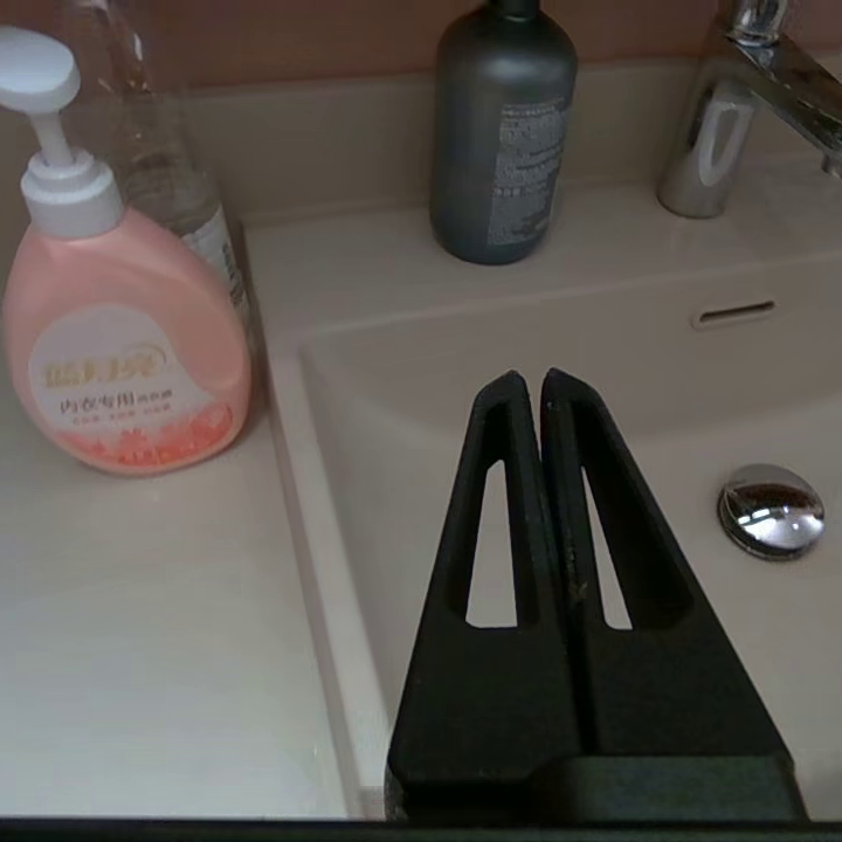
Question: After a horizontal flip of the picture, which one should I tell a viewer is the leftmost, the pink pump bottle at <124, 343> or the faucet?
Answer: the faucet

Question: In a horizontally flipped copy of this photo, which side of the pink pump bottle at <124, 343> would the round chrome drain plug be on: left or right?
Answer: left

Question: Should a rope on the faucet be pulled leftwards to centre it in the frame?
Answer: yes

